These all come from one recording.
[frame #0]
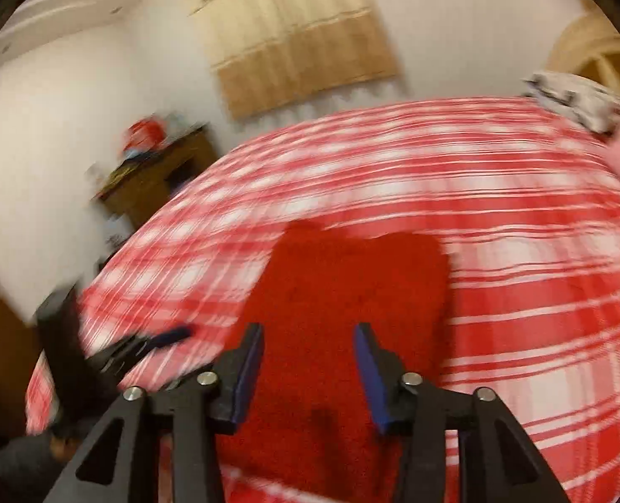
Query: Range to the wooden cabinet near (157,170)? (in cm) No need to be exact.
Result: 174
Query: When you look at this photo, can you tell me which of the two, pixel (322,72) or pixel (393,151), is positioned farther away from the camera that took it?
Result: pixel (322,72)
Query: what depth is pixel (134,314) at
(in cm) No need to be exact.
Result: 39
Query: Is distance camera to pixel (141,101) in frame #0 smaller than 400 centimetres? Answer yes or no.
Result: Yes.
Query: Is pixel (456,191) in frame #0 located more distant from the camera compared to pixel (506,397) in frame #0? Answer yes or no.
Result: Yes.
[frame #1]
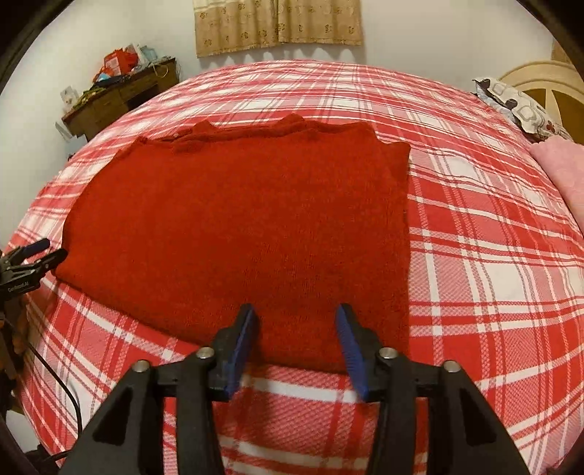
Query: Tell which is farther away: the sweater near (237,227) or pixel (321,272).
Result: sweater near (237,227)
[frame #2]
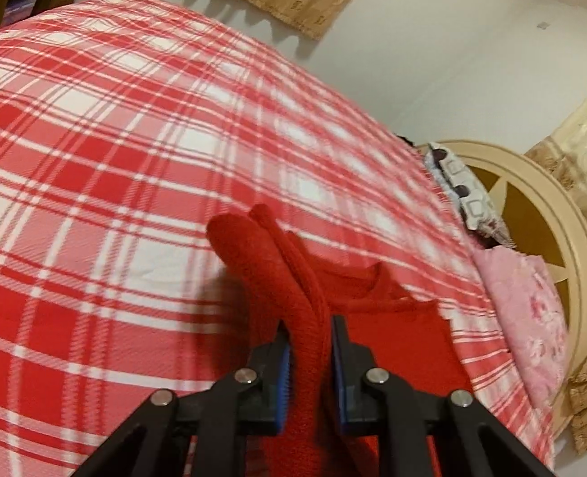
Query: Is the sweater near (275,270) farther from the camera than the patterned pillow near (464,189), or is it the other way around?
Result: patterned pillow
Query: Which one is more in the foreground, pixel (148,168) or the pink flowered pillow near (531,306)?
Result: pixel (148,168)
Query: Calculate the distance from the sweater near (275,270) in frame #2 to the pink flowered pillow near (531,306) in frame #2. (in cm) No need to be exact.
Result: 93
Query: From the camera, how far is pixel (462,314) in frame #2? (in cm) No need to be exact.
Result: 47
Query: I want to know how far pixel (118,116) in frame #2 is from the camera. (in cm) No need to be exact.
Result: 24
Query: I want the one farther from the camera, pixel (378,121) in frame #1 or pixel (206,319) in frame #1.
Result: pixel (378,121) in frame #1
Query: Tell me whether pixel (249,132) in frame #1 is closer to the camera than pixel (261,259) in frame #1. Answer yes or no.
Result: No.
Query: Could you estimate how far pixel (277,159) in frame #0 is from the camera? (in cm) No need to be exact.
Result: 77
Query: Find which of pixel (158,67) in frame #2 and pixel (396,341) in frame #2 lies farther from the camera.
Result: pixel (158,67) in frame #2
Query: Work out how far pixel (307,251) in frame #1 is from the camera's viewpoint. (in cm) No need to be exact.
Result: 14
